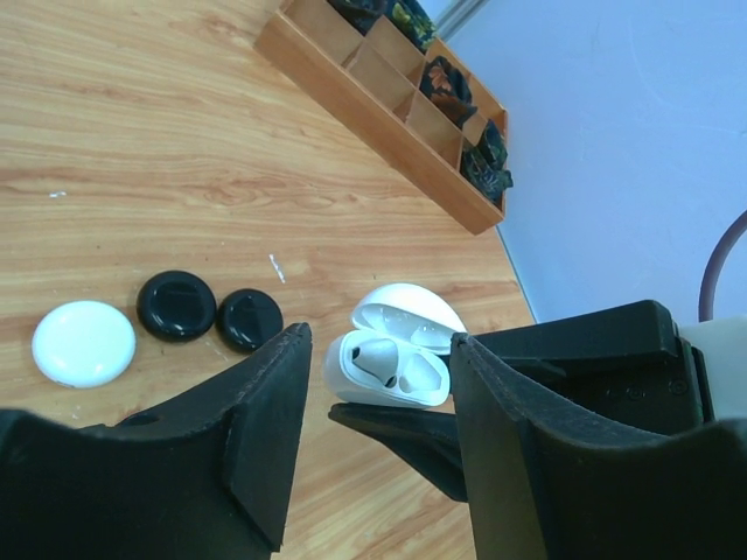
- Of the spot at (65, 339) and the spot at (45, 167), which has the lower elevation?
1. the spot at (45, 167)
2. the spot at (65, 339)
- 1
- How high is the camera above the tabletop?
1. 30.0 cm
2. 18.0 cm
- 1
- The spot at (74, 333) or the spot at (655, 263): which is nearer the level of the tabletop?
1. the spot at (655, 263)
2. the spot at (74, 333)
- 2
